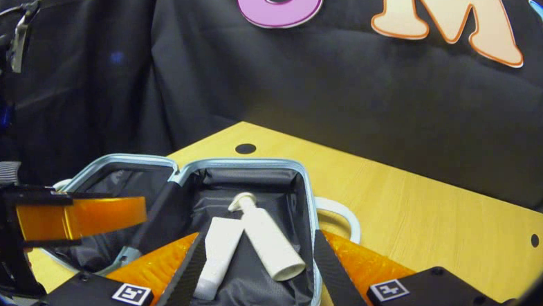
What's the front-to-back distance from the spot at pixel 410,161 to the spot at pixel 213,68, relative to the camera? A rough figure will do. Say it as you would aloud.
twenty-two centimetres
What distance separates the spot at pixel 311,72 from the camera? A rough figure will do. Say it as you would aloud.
fifty-two centimetres
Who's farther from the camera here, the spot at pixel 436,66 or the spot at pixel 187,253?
the spot at pixel 436,66
